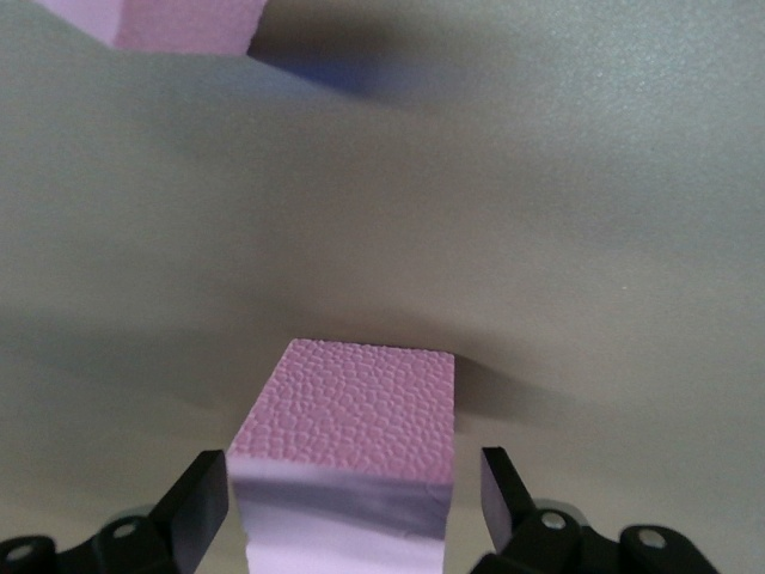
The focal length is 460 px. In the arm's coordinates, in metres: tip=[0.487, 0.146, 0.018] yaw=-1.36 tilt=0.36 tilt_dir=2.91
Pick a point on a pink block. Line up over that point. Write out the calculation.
Pink block: pixel (341, 453)
Spot straight below the gripper: (355, 457)
Gap right in the picture ≈ 0.004 m
Gap up in the picture ≈ 0.032 m
Picture right, in the arm's axes = (cos(yaw), sin(yaw)) = (cos(-1.36), sin(-1.36)) = (0.209, -0.978)
Picture up, in the arm's axes = (-sin(yaw), cos(yaw)) = (0.978, 0.209)
Move = gap right · picture right + gap up · picture up = 0.004 · (0.209, -0.978) + 0.032 · (0.978, 0.209) = (0.032, 0.003) m
New position = tip + move = (0.487, 0.146) + (0.032, 0.003) = (0.519, 0.149) m
Length of the move = √(0.032² + 0.003²) = 0.032 m
Lined up to begin with (within 0.02 m)? 0.032 ≥ 0.02, so no
